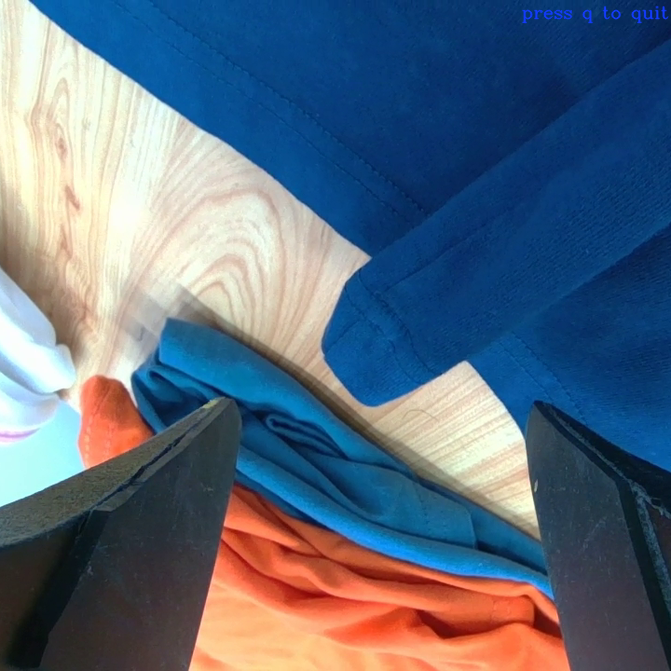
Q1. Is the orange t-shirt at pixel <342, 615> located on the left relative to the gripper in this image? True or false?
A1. true

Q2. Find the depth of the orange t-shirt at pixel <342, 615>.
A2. 0.23 meters

